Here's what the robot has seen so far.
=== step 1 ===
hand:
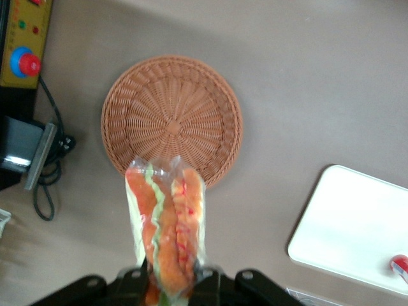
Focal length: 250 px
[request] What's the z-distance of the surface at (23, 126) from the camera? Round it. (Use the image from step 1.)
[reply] 50 cm
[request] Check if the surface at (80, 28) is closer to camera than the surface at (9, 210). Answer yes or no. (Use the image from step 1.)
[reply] yes
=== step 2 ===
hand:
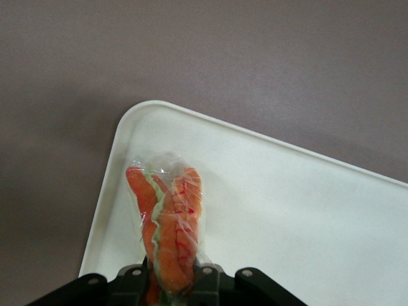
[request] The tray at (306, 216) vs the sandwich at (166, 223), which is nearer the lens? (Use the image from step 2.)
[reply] the sandwich
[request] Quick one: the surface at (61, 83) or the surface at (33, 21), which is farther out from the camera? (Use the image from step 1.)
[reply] the surface at (61, 83)
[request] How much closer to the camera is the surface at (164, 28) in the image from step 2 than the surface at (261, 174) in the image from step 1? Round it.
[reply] 38 cm
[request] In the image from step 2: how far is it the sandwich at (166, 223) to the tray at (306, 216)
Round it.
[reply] 17 cm
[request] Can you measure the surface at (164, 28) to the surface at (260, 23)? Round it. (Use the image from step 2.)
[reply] 8 cm
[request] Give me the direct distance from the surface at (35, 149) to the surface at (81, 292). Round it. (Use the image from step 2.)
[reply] 17 cm
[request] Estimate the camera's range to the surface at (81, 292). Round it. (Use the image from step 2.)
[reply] 10 cm
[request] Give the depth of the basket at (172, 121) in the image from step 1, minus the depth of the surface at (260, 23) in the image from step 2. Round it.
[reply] 33 cm
